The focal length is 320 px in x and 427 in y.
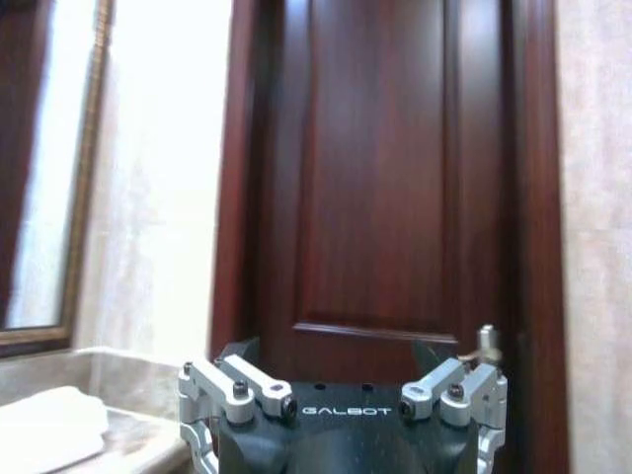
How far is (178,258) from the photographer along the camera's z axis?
0.89m

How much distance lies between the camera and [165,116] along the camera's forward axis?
3.134ft

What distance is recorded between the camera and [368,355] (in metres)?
0.82

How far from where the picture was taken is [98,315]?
920mm

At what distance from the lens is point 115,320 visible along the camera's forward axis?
2.979ft

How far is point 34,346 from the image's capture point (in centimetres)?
74.5

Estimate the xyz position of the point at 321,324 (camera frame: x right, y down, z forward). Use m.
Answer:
(0.006, 0.167, 0.864)

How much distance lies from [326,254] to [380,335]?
0.21 m

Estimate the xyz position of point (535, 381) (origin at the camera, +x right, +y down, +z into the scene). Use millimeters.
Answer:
(425, 207, 631)

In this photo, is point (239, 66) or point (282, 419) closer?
point (282, 419)

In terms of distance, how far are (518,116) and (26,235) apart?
1.38 metres

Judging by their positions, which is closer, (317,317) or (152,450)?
(152,450)

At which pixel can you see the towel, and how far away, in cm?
(49,440), 60.4 cm

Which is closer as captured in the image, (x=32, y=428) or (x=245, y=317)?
(x=32, y=428)

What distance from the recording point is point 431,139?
84.9cm

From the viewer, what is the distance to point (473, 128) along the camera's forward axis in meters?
0.82

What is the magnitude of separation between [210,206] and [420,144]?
577mm

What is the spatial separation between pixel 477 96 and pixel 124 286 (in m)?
1.03
